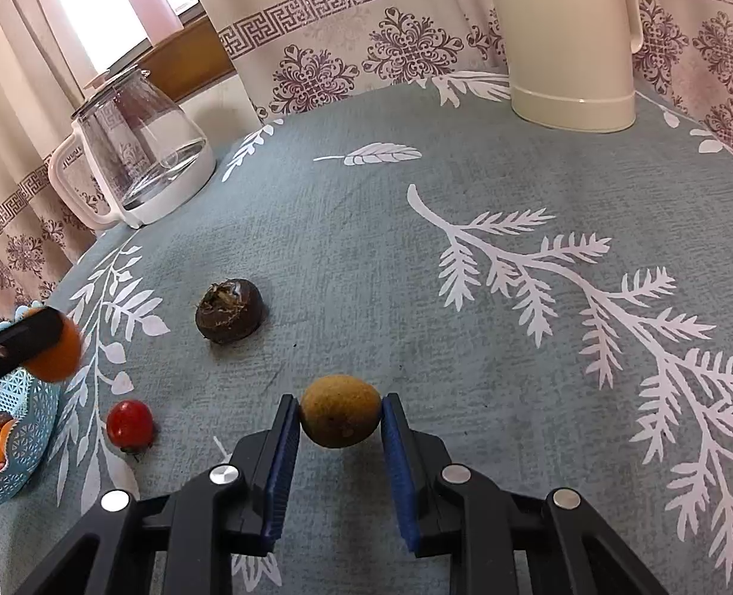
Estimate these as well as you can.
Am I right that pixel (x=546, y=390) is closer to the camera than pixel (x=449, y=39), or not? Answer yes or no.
Yes.
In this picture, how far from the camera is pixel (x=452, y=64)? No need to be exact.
428 millimeters.
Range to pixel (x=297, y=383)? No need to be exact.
164 millimeters.
